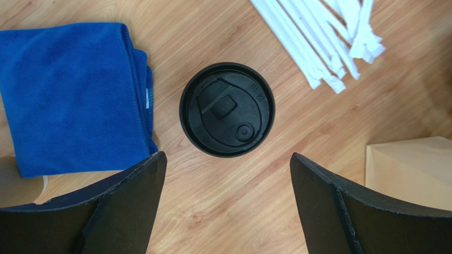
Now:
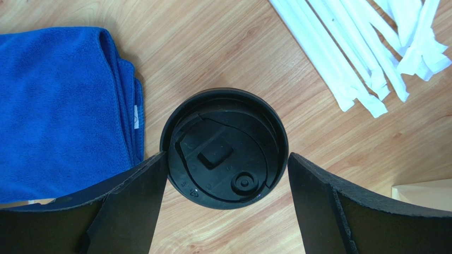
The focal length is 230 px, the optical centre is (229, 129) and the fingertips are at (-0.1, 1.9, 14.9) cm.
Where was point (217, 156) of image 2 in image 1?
[225, 110]
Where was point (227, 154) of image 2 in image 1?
[232, 108]
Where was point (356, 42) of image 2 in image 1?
[318, 35]
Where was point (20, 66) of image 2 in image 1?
[50, 54]
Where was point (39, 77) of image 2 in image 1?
[65, 63]
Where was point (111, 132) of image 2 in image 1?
[129, 108]
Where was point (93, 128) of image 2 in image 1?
[113, 105]
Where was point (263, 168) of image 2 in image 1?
[258, 120]
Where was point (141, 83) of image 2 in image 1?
[151, 70]
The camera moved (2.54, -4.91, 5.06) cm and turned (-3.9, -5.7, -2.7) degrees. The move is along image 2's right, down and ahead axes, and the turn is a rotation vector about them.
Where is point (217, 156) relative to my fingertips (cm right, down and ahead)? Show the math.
Same point in image 1: (225, 110)
Lens distortion: small
Corrected for the turn = (225, 110) rotated by (3.9, 5.7, 2.7) degrees = (249, 94)
Shift in y = 94 − 156 = -62 px
Pixels from centre = 94 − 129 = -35 px
Depth = (focal length × move down − pixels from centre × move ahead) ÷ shift = (230 × (-4.91) − (-35) × 5.06) ÷ (-62) = (-1129.3 − (-177.1)) ÷ (-62) = -952.2 ÷ (-62) = 15.4 cm
Right of the camera = (x − centre x) × depth ÷ focal length = (217 − 229) × 15.4 ÷ 230 = -0.8 cm
Down from the camera = (y − centre y) × depth ÷ focal length = (156 − 129) × 15.4 ÷ 230 = 1.8 cm
From the fingertips = (right, down, depth) − fingertips = (-0.8, 1.8, 15.4) − (-0.1, 1.9, 14.9) = (-0.7, -0.1, 0.5) cm
Between the fingers? yes
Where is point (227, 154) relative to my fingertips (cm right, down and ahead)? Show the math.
Same point in image 1: (232, 108)
Lens distortion: small
Corrected for the turn = (232, 108) rotated by (3.9, 5.7, 2.7) degrees = (256, 93)
Shift in y = 93 − 154 = -61 px
Pixels from centre = 93 − 129 = -36 px
Depth = (focal length × move down − pixels from centre × move ahead) ÷ shift = (230 × (-4.91) − (-36) × 5.06) ÷ (-61) = (-1129.3 − (-182.16)) ÷ (-61) = -947.14 ÷ (-61) = 15.5 cm
Right of the camera = (x − centre x) × depth ÷ focal length = (227 − 229) × 15.5 ÷ 230 = -0.1 cm
Down from the camera = (y − centre y) × depth ÷ focal length = (154 − 129) × 15.5 ÷ 230 = 1.7 cm
From the fingertips = (right, down, depth) − fingertips = (-0.1, 1.7, 15.5) − (-0.1, 1.9, 14.9) = (0.0, -0.2, 0.6) cm
Between the fingers? maybe
